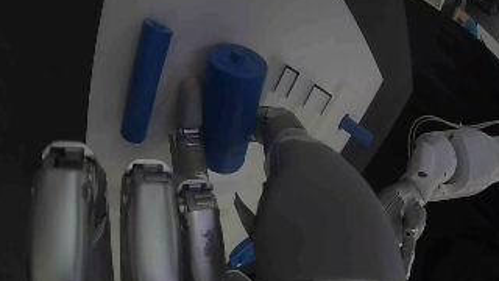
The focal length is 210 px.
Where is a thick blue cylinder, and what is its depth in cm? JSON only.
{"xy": [231, 102], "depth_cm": 10.4}
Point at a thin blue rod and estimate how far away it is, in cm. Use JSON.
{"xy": [145, 77], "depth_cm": 8.8}
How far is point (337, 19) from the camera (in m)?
0.159
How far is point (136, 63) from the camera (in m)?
0.087
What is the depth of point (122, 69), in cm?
9.4
